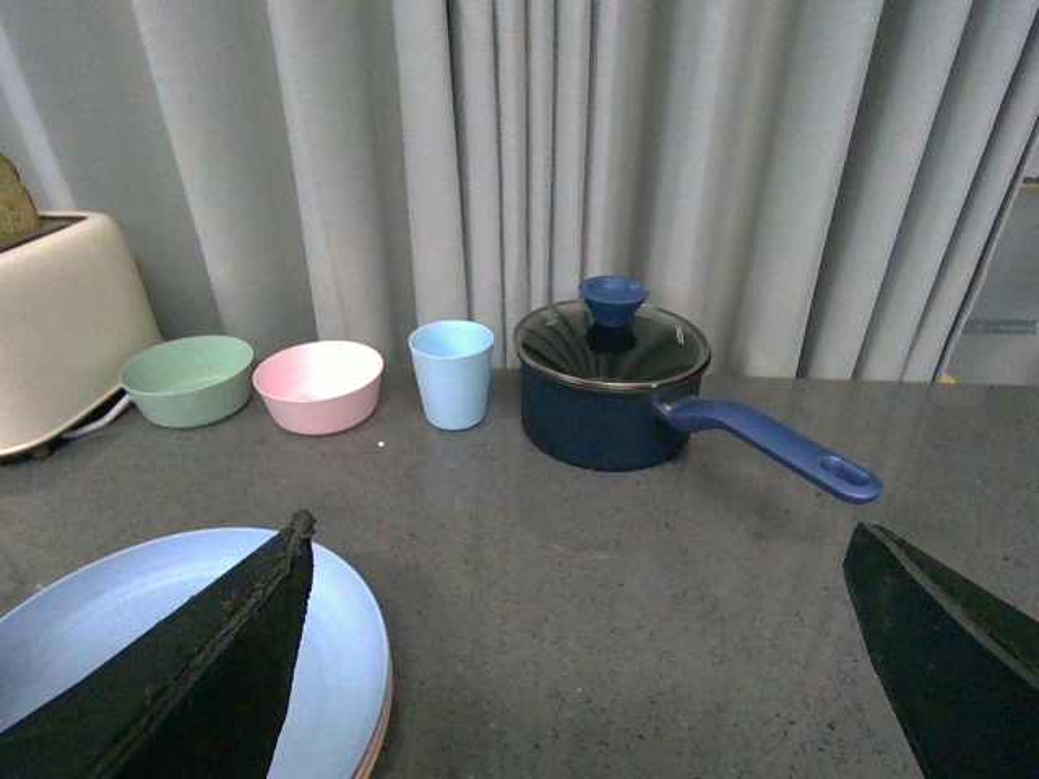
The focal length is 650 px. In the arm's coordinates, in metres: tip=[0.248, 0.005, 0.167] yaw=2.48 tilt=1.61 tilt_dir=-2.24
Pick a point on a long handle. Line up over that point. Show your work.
Long handle: at (778, 447)
Going straight down, the gripper lands: below the image
Offset right in the image ≈ 0.150 m
Offset up in the image ≈ 0.264 m
Image right, in the arm's axes = (cos(yaw), sin(yaw)) = (cos(2.48), sin(2.48)) = (-0.789, 0.614)
Image up, in the arm's axes = (-sin(yaw), cos(yaw)) = (-0.614, -0.789)
Move = offset right × image right + offset up × image up = 0.150 × (-0.789, 0.614) + 0.264 × (-0.614, -0.789) = (-0.280, -0.116) m
New position = tip + move = (0.248, 0.005) + (-0.280, -0.116) = (-0.032, -0.111) m
Distance to move = √((-0.280)² + (-0.116)²) = 0.303 m
Already lined up (within 0.02 m)? 0.303 ≥ 0.02, so no
